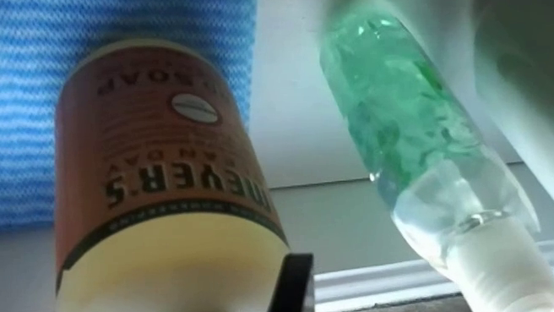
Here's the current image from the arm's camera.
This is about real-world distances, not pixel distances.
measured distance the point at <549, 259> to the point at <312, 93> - 6 inches.
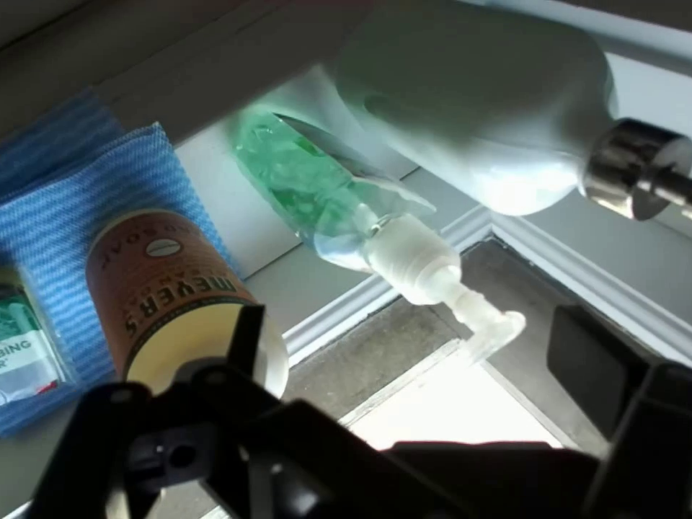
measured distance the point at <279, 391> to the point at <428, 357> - 9 inches.
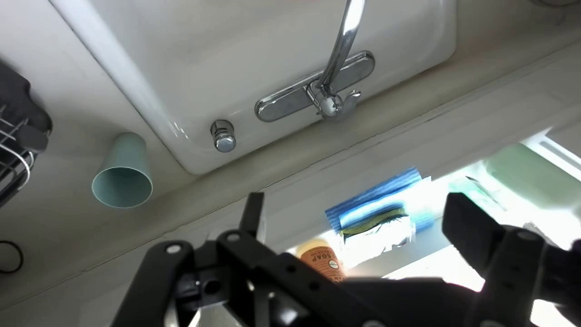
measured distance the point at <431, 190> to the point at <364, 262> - 7 inches.
